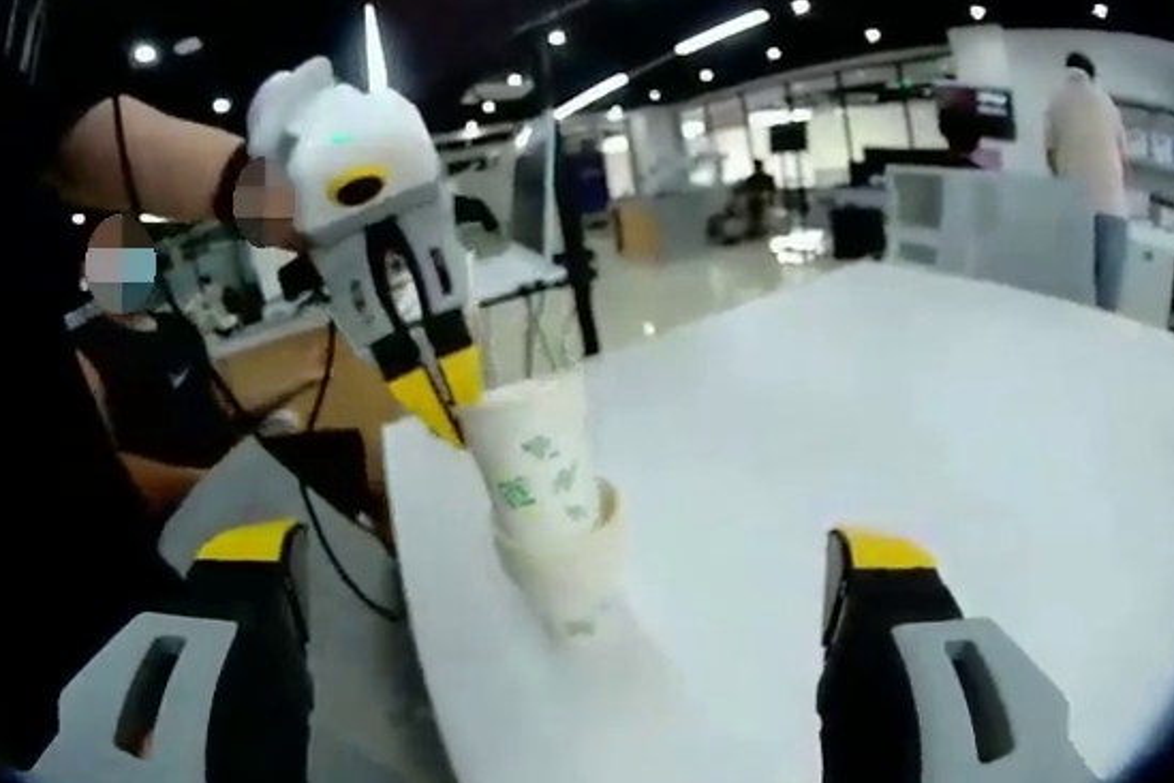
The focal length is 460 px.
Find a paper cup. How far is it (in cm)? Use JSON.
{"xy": [527, 437], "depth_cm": 20.1}
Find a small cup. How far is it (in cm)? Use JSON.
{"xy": [569, 582], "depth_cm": 21.5}
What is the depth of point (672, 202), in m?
5.135
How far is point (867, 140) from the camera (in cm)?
442.1
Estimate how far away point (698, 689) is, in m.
0.197
